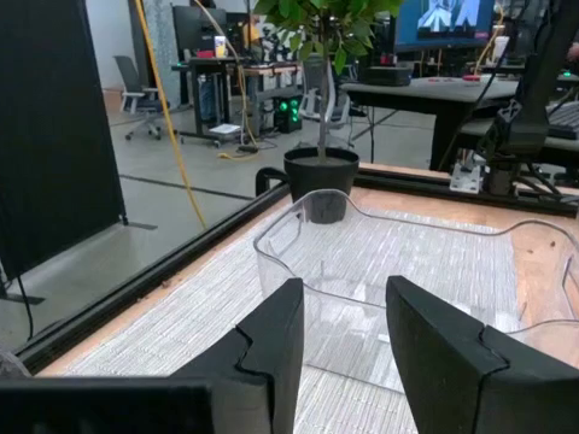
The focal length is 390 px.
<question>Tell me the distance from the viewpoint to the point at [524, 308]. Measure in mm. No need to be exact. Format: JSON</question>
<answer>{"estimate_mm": 410}</answer>
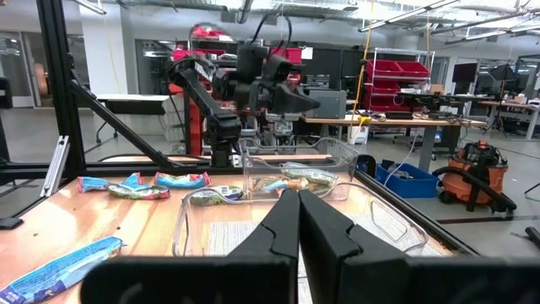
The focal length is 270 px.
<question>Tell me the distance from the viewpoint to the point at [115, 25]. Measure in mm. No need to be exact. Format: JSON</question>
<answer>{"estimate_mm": 4423}</answer>
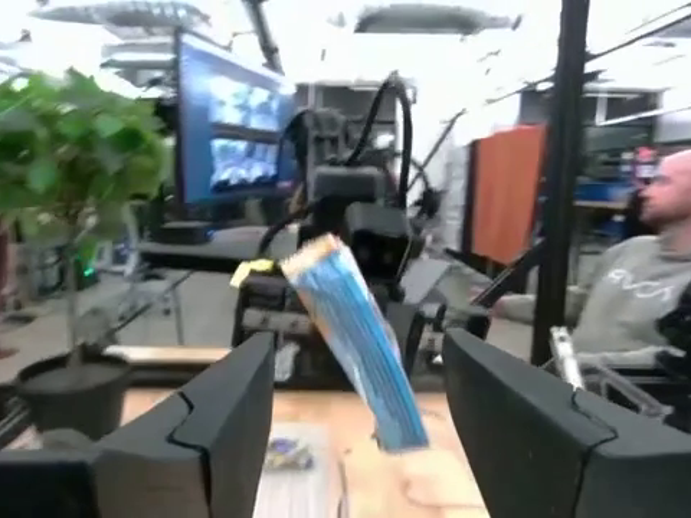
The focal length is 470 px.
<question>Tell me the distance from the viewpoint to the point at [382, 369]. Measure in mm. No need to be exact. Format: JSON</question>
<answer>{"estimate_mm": 227}</answer>
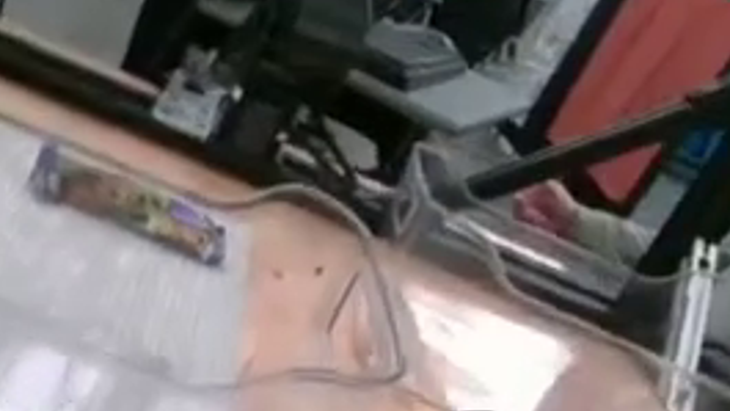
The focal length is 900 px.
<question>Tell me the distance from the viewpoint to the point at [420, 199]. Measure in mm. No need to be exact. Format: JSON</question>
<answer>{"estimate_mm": 529}</answer>
